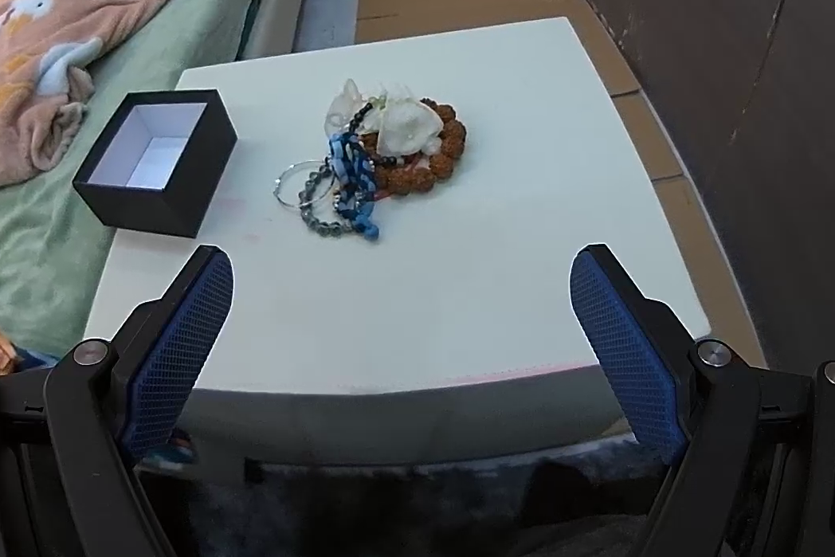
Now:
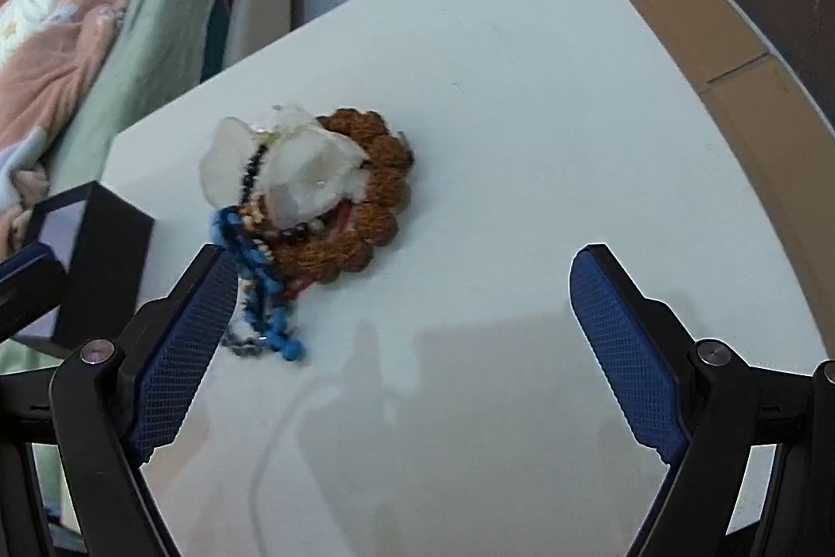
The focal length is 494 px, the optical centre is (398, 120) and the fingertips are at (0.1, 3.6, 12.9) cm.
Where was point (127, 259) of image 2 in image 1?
[215, 159]
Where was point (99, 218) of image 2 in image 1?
[211, 119]
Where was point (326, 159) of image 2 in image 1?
[420, 122]
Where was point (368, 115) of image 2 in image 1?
[445, 107]
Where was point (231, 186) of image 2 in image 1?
[343, 123]
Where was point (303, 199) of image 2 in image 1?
[397, 143]
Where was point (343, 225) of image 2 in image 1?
[419, 164]
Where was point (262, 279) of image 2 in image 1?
[363, 181]
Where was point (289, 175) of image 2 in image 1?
[394, 125]
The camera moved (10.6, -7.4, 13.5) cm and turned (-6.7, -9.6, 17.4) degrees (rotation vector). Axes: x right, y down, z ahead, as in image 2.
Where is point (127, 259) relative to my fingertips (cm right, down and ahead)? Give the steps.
In image 1: (215, 159)
Lens distortion: too large to triangulate
Estimated depth ≈ 28.5 cm
Right of the camera ≈ -18.2 cm
Down from the camera ≈ 9.3 cm
Offset = (right, down, depth) - fingertips = (-18.2, 9.3, 28.5) - (0.1, 3.6, 12.9) = (-18.3, 5.7, 15.6) cm
Between the fingers? no
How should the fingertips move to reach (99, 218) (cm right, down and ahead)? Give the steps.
In image 1: (211, 119)
Lens distortion: too large to triangulate
Estimated depth ≈ 27.5 cm
Right of the camera ≈ -19.5 cm
Down from the camera ≈ 6.4 cm
Offset = (right, down, depth) - fingertips = (-19.5, 6.4, 27.5) - (0.1, 3.6, 12.9) = (-19.6, 2.8, 14.6) cm
Between the fingers? no
